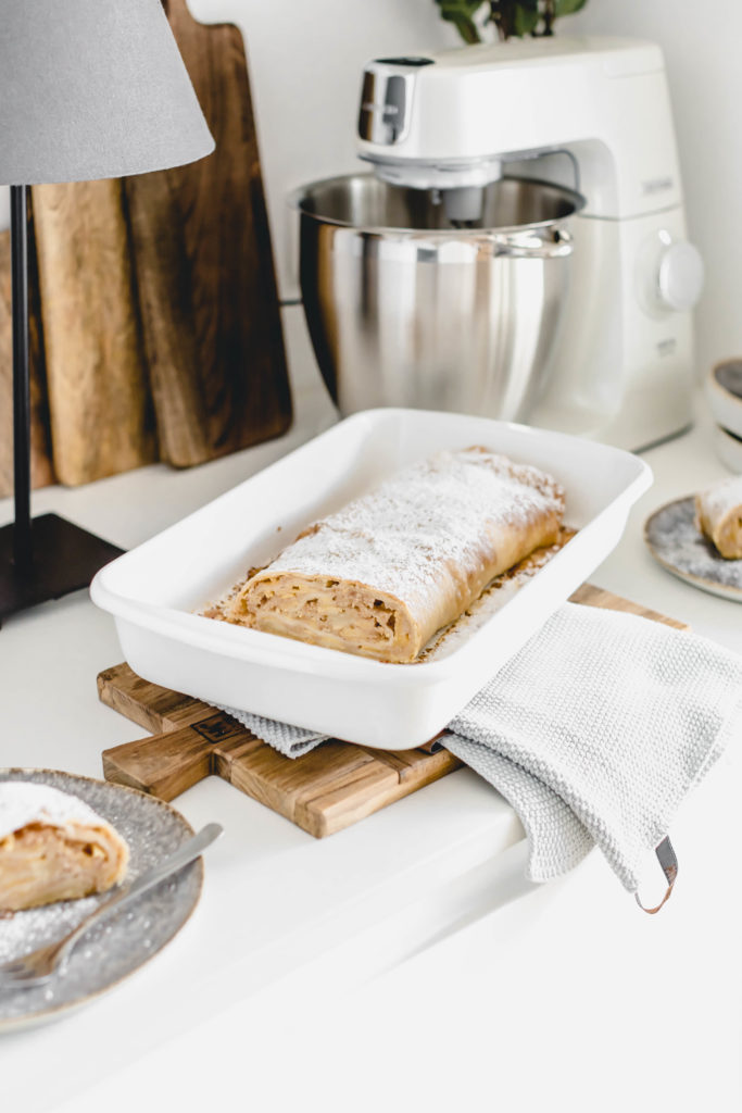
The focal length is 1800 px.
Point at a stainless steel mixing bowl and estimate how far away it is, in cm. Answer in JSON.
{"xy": [432, 294], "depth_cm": 136.8}
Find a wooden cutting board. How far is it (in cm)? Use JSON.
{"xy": [263, 767], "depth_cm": 106.1}
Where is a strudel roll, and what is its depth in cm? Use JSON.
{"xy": [403, 554], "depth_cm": 115.4}
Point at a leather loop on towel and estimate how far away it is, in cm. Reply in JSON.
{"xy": [666, 870], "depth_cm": 107.4}
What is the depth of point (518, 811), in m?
1.048
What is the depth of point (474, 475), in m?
1.279
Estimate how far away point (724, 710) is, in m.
1.112
